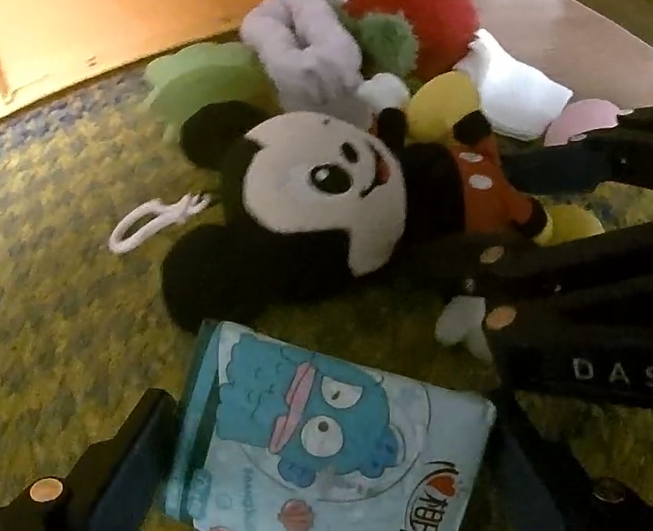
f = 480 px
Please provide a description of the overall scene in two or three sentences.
A Mickey Mouse plush toy lies on its side on a patterned, carpet-like surface, with several soft, colorful items gathered behind it. In front of it is a light blue package printed with a blue cartoon character. Black gripper parts are visible at the left and right edges of the picture.
Which one's nearer, the point at (355,155) or the blue tissue pack at pixel (332,453)?
The blue tissue pack at pixel (332,453).
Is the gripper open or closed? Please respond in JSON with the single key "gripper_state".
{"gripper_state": "open"}
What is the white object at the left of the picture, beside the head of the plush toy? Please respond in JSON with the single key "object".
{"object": "white looped cord"}
